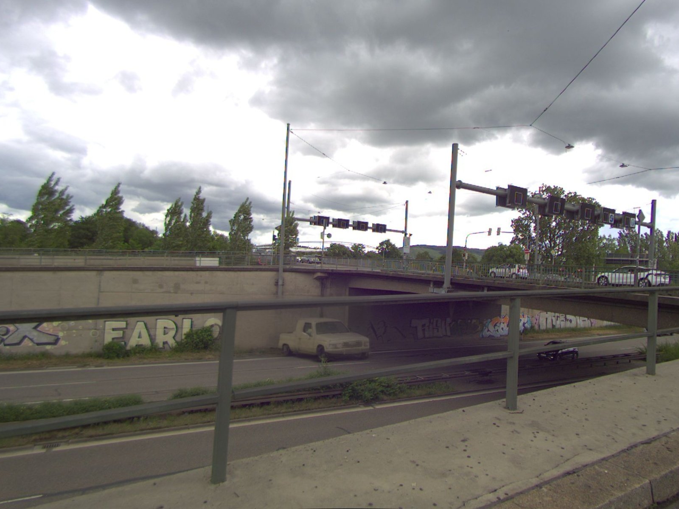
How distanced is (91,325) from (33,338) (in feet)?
10.6

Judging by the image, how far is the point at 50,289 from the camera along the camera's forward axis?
28094 millimetres

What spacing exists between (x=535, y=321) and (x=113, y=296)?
1906 inches

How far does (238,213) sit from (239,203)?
1716mm

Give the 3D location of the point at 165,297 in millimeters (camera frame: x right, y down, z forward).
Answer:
(-12920, 3073, 31401)

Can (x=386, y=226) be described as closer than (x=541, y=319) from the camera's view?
No

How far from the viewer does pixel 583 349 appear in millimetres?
39835

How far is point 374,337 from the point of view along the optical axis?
39995 millimetres

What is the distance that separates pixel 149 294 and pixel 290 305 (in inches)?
436

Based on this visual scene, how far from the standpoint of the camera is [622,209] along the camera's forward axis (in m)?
34.3

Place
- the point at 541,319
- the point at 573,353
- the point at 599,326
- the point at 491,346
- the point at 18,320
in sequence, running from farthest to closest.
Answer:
the point at 599,326, the point at 541,319, the point at 491,346, the point at 573,353, the point at 18,320

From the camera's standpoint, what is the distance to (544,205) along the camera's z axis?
95.5 ft

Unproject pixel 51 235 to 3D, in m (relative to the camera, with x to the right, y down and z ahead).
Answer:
(-25.69, -1.66, 38.15)

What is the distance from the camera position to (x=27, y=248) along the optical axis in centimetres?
3480

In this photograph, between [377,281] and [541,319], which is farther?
[541,319]

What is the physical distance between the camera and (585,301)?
1927 centimetres

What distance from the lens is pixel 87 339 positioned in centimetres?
2904

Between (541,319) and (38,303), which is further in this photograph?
(541,319)

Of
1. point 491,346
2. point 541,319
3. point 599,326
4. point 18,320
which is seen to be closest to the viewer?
point 18,320

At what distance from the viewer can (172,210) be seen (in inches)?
1655

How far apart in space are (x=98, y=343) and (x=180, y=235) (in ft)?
66.3

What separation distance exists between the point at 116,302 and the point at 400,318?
2486cm

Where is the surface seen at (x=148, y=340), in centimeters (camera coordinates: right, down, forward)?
(-1385, 600, 3073)
